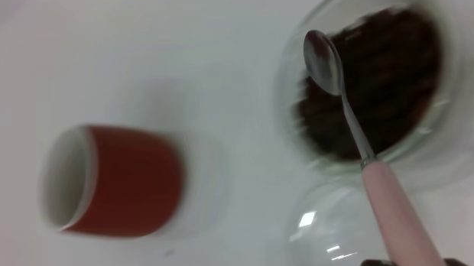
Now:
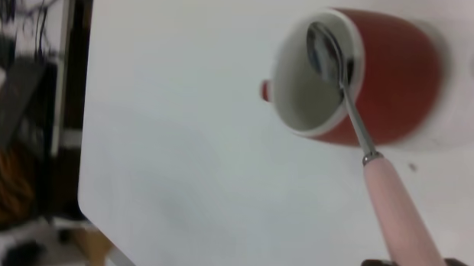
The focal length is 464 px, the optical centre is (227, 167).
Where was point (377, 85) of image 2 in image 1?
[114, 188]
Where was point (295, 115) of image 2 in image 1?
[64, 212]
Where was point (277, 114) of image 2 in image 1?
[49, 212]
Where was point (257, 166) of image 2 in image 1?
[69, 260]
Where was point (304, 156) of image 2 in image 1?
[103, 248]
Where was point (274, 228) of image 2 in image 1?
out of view
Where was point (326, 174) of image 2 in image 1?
[118, 264]
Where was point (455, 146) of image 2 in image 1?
[197, 234]
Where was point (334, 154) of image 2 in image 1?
[123, 245]
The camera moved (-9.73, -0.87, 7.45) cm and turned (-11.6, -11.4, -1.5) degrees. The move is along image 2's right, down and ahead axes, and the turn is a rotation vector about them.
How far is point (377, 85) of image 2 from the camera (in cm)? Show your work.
Match in image 1: (114, 188)
Lens distortion: small
With the camera's turn undone = (114, 188) rotated by (11.6, 11.4, 1.5) degrees = (209, 92)
Parallax in x = 209 − 377 = -168 px
Pixels from centre = 209 − 227 = -18 px
Depth = (focal length × move right − pixels from centre × move ahead) ÷ parallax = (464 × (-9.73) − (-18) × 7.45) ÷ (-168) = (-4514.72 − (-134.1)) ÷ (-168) = -4380.62 ÷ (-168) = 26.1 cm
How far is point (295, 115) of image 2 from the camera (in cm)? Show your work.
Match in image 1: (64, 212)
Lens distortion: small
With the camera's turn undone = (64, 212) rotated by (11.6, 11.4, 1.5) degrees = (162, 115)
Parallax in x = 162 − 295 = -133 px
Pixels from centre = 162 − 227 = -65 px
Depth = (focal length × move right − pixels from centre × move ahead) ÷ parallax = (464 × (-9.73) − (-65) × 7.45) ÷ (-133) = (-4514.72 − (-484.25)) ÷ (-133) = -4030.47 ÷ (-133) = 30.3 cm
